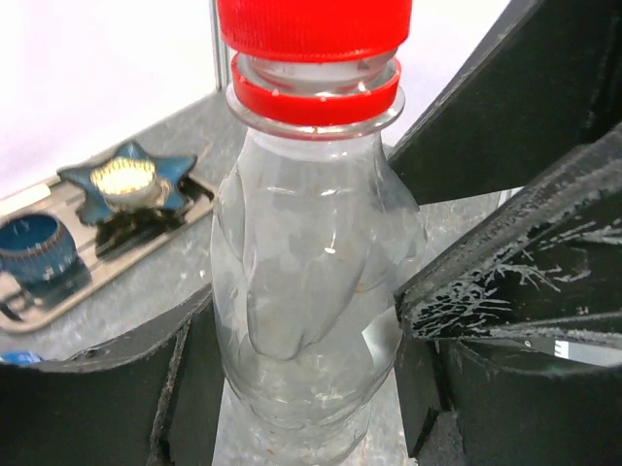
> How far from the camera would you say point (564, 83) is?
0.109 m
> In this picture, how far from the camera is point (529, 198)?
0.068 m
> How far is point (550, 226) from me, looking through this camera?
0.066 m
